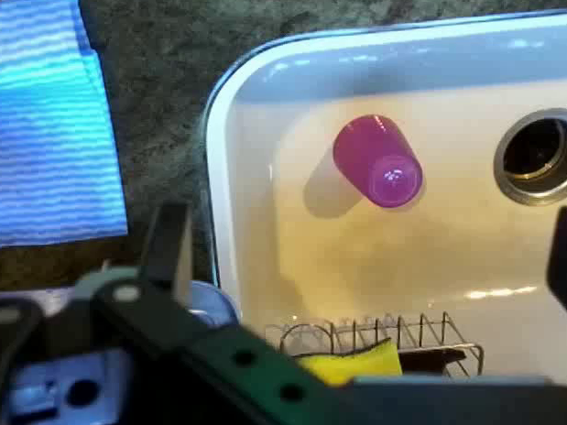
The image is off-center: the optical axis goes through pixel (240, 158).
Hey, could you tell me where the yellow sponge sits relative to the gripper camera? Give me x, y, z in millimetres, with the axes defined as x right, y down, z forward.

(98, 184, 598)

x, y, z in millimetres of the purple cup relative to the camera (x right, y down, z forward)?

(125, 2, 612)

